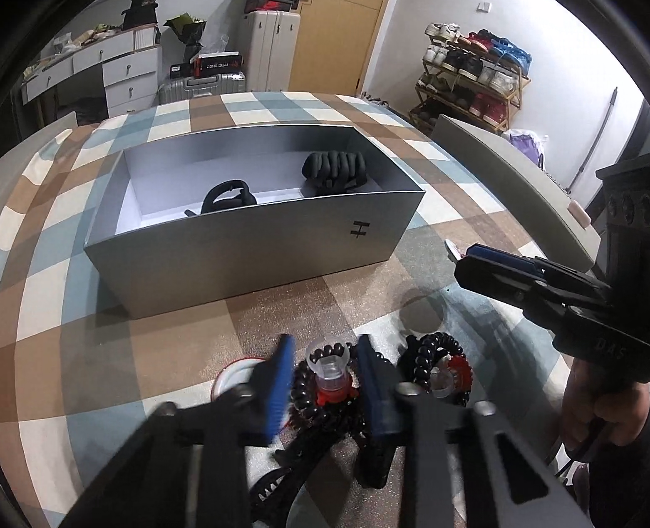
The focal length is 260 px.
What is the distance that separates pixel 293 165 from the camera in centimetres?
19.9

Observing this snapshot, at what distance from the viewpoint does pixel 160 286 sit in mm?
111

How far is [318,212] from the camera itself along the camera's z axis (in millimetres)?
120

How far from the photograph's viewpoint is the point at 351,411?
10.1 centimetres

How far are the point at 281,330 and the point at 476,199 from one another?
0.315 m

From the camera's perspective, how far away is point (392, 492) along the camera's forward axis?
0.287 feet

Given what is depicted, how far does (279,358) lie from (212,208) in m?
0.090

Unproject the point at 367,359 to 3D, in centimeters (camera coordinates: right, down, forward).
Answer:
(1.7, 3.7, 9.4)

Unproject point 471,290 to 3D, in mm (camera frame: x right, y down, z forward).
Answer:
(78, 13, 121)

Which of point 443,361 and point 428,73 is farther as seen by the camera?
point 428,73

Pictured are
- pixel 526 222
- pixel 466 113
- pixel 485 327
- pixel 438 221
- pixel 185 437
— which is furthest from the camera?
pixel 466 113

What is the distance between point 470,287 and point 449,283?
69 mm

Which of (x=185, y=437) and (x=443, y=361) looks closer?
(x=185, y=437)

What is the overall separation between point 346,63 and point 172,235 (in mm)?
2464

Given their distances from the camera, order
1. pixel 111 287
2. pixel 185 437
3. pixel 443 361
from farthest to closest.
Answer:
1. pixel 443 361
2. pixel 111 287
3. pixel 185 437

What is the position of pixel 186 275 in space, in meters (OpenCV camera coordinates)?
(-0.069, 0.005, 0.114)

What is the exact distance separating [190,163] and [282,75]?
5.165 feet

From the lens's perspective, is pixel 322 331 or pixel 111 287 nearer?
pixel 111 287

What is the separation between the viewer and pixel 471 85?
1038 mm

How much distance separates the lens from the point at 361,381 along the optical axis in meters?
0.086

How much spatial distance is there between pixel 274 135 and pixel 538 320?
0.202 m

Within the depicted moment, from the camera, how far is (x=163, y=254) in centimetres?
9.7

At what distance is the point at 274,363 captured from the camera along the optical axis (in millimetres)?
92
